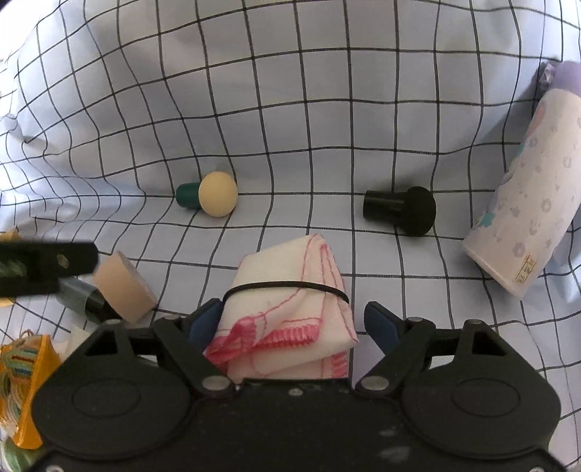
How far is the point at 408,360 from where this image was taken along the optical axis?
0.06 m

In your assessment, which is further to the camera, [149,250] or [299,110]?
[149,250]

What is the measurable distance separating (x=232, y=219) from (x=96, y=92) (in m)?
0.15

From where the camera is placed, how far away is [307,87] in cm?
14.7

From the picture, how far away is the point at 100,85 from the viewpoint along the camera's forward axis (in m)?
0.13

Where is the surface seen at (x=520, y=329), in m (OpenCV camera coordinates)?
(0.156, 0.063, 0.134)

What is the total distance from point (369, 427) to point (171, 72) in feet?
0.62

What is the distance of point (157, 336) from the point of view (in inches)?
2.92

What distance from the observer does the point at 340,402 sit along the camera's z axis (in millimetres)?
50

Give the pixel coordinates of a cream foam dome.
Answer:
[209, 194]

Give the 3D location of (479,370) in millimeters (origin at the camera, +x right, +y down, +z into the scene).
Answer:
(46, 33, 51)

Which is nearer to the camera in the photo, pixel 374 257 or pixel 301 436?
pixel 301 436

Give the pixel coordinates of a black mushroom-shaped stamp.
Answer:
[403,211]

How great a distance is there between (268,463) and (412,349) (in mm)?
51

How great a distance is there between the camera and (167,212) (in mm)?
216

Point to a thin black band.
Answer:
(289,284)

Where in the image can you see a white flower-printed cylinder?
[527, 203]

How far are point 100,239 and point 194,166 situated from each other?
0.14 meters

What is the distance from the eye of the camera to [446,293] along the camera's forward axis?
16.3cm

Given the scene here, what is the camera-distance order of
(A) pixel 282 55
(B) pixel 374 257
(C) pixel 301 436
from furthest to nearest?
(B) pixel 374 257, (A) pixel 282 55, (C) pixel 301 436

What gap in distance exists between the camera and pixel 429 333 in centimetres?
7.7

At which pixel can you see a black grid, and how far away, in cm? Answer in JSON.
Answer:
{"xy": [291, 109], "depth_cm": 15.8}
